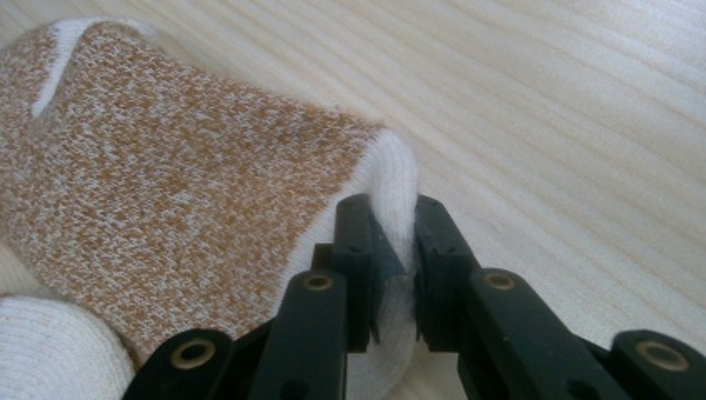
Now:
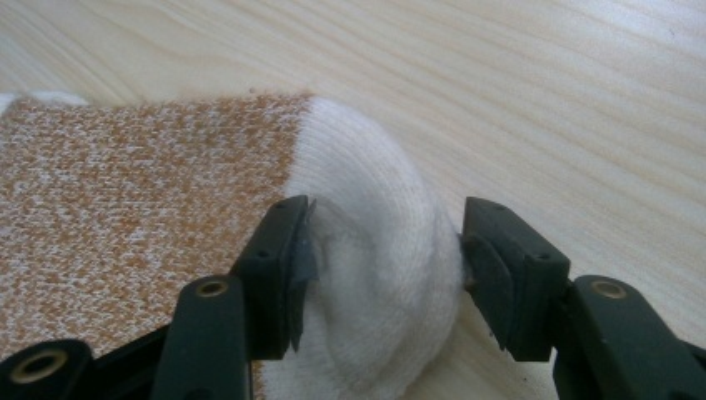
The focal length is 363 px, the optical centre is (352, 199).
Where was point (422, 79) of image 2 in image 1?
[469, 159]
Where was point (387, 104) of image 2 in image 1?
[427, 185]
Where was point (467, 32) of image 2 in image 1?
[523, 107]
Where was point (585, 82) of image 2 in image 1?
[662, 185]
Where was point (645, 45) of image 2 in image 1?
out of view
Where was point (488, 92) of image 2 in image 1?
[546, 185]
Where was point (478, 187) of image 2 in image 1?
hidden
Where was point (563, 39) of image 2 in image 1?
[637, 128]
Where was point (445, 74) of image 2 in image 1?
[496, 156]
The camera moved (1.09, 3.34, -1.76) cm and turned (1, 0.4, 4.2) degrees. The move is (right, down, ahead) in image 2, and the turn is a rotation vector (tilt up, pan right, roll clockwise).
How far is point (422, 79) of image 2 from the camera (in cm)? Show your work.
In image 1: (469, 159)
Lens distortion: small
With the camera's turn undone = (469, 159) rotated by (-1, -0.4, -4.2) degrees = (463, 157)
Shift in y = 157 - 79 = 78 px
Pixels from centre = 157 - 199 = -42 px
Depth = (focal length * move down - pixels from centre * move ahead) / shift = (363 * 3.34 - (-42) * (-1.76)) / 78 = (1212.42 - 73.92) / 78 = 1138.5 / 78 = 14.6 cm
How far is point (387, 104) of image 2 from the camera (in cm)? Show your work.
In image 1: (427, 185)
Lens distortion: small
With the camera's turn undone = (427, 185) rotated by (-1, -0.4, -4.2) degrees = (423, 186)
Shift in y = 186 - 104 = 82 px
Pixels from centre = 186 - 199 = -13 px
Depth = (focal length * move down - pixels from centre * move ahead) / shift = (363 * 3.34 - (-13) * (-1.76)) / 82 = (1212.42 - 22.88) / 82 = 1189.54 / 82 = 14.5 cm
